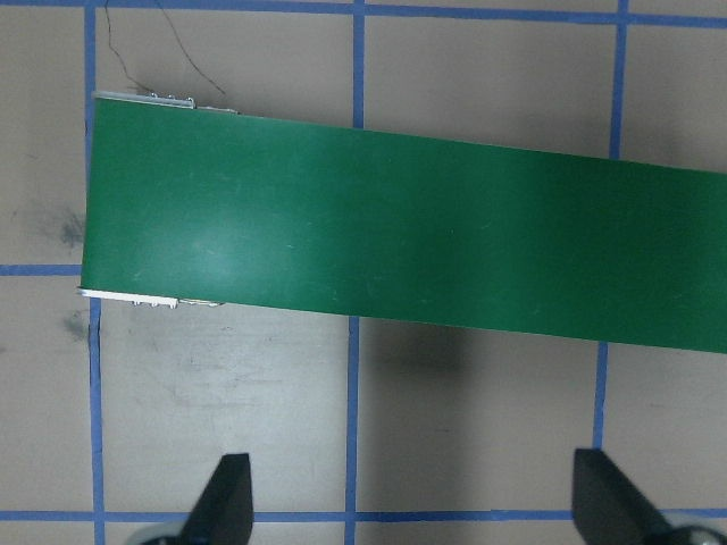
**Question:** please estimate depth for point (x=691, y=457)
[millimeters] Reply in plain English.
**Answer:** The range from the camera to point (x=691, y=457) is 526 mm.

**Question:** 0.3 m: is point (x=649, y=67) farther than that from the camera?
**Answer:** yes

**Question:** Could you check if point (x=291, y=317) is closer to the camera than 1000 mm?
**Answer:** yes

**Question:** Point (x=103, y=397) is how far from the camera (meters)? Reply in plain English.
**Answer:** The camera sees point (x=103, y=397) at a depth of 0.496 m.

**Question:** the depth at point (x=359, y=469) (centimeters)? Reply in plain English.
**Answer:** From the lens, point (x=359, y=469) is about 51.2 cm away.

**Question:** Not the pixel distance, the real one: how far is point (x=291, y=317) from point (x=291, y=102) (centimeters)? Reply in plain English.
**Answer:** In the real scene, point (x=291, y=317) and point (x=291, y=102) are separated by 20.0 cm, point to point.

